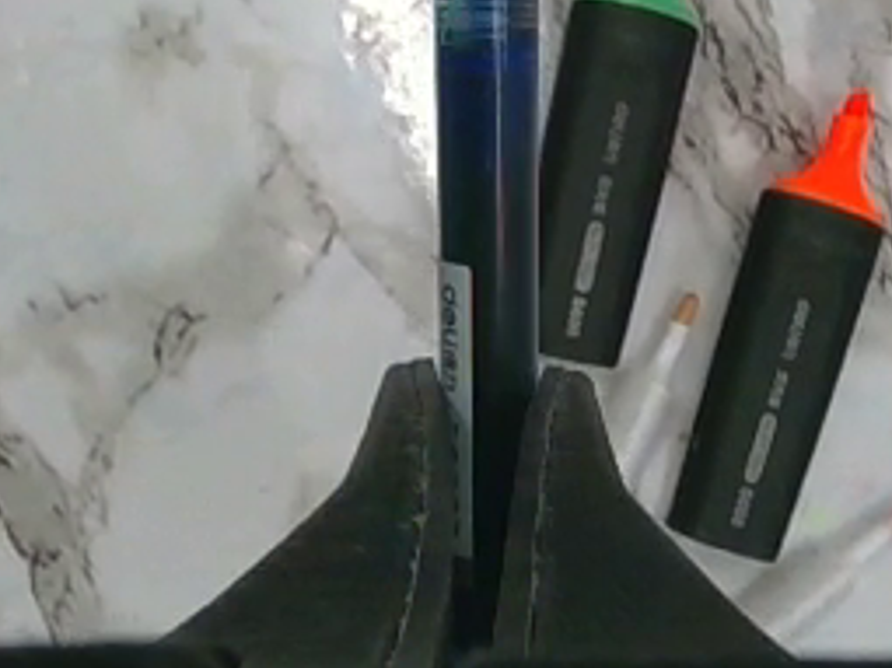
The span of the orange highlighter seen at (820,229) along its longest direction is 9.9 centimetres.
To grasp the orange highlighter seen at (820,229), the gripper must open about 2.6 centimetres.
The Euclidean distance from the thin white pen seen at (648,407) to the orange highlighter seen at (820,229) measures 5.0 centimetres.
